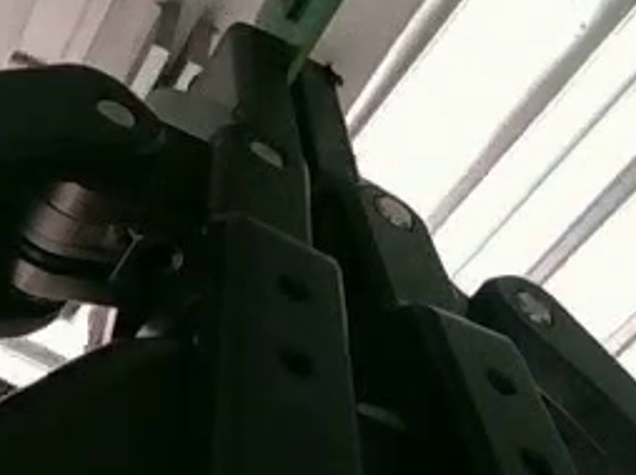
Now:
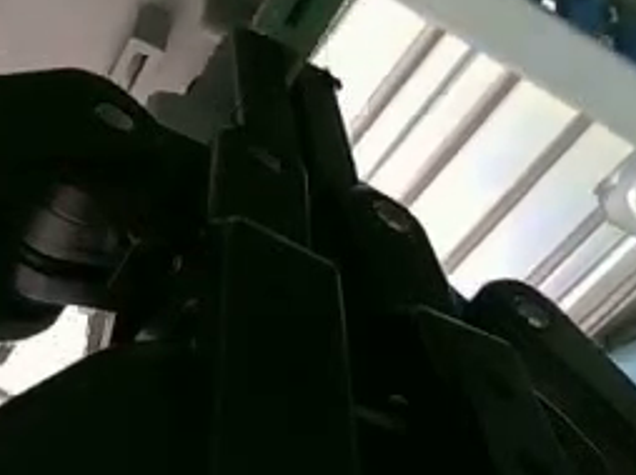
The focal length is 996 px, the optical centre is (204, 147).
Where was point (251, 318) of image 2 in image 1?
on the gripper
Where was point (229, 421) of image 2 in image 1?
on the gripper
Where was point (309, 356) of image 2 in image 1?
on the gripper
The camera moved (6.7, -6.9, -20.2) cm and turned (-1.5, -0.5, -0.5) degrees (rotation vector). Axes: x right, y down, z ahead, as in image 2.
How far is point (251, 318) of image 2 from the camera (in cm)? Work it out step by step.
Match in image 1: it moves with the camera, so can't triangulate
Estimated depth ≈ 8.8 cm
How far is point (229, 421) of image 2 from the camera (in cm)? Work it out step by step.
Match in image 1: it moves with the camera, so can't triangulate
Estimated depth ≈ 7.6 cm
